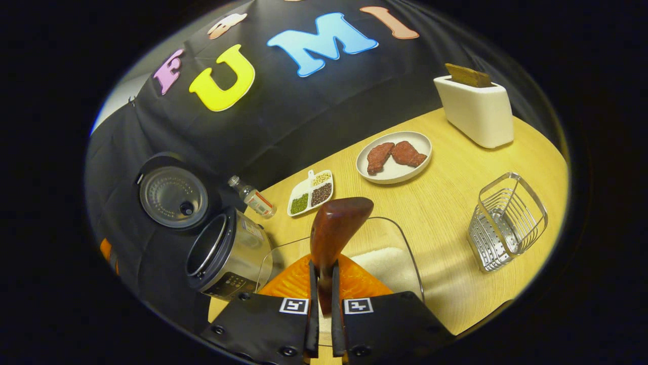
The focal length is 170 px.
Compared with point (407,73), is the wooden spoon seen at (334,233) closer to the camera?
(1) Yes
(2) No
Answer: (1) Yes
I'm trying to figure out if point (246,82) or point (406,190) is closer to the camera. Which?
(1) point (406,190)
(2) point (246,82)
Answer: (1) point (406,190)
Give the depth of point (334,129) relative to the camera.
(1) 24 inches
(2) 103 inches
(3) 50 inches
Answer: (1) 24 inches
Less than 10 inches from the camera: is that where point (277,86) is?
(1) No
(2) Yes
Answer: (1) No
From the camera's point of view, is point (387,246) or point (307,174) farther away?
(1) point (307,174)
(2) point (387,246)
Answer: (1) point (307,174)
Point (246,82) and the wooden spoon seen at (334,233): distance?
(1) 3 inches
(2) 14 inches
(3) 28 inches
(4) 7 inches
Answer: (3) 28 inches
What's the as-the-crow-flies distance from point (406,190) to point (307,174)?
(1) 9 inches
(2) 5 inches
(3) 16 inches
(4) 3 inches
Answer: (3) 16 inches
